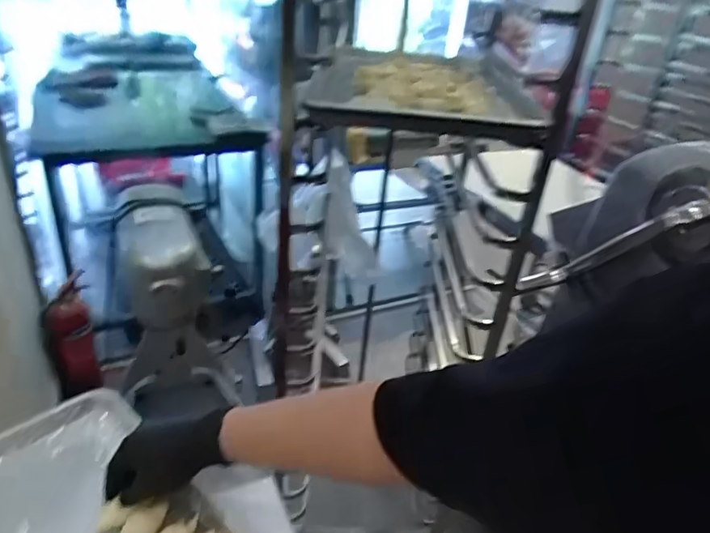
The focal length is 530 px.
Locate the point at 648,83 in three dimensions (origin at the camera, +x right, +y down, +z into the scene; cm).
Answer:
(113.5, -70.7, 203.7)

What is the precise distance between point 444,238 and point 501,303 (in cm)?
66.5

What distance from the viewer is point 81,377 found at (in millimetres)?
2057

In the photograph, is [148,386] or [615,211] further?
[148,386]

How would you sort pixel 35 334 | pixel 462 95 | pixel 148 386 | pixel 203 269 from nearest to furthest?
pixel 462 95 → pixel 203 269 → pixel 35 334 → pixel 148 386

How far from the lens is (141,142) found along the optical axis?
2.701m

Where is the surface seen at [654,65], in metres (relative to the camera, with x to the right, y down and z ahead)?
(1.171, -0.786, 2.056)

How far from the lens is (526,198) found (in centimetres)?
92.4

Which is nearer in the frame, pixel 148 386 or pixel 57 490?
pixel 57 490

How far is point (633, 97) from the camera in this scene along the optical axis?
2024 millimetres

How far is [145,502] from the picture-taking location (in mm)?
588

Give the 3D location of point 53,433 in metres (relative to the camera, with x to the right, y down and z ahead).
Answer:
(-0.377, 0.209, 0.656)

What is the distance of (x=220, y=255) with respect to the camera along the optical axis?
113.75 inches

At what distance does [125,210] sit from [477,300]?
1.225 metres

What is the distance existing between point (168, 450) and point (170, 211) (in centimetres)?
111.3

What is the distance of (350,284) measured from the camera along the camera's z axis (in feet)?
8.698

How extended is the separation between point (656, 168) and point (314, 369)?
4.741 feet

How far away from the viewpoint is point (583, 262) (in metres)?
1.035

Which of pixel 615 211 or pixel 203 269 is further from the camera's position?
pixel 203 269

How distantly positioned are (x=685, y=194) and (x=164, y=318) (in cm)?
140.0

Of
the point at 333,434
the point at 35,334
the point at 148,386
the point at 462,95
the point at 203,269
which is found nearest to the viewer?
the point at 333,434

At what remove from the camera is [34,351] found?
1556 millimetres

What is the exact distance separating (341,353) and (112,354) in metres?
0.916
